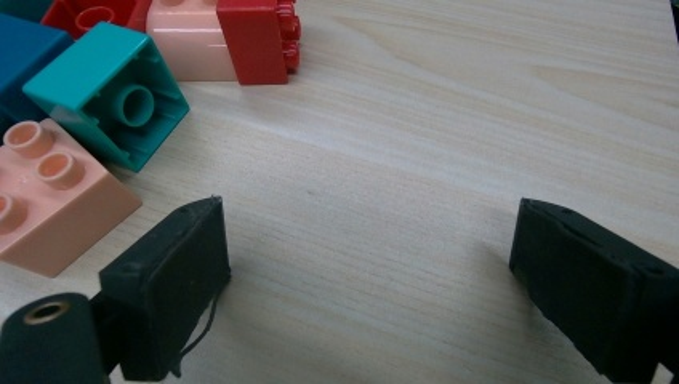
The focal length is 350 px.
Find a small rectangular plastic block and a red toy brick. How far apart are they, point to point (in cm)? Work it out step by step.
Small rectangular plastic block: pixel (104, 90), depth: about 9.9 cm
Red toy brick: pixel (260, 21), depth: about 11.3 cm
Difference across the image: about 4.9 cm
Depth difference = 11.3 - 9.9 = 1.4 cm
Straight-line distance = sqrt(difference across the image^2 + depth difference^2) = sqrt(4.9^2 + 1.4^2) = 5.1 cm
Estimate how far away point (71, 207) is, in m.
0.09
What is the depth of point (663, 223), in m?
0.11
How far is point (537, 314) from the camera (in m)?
0.10
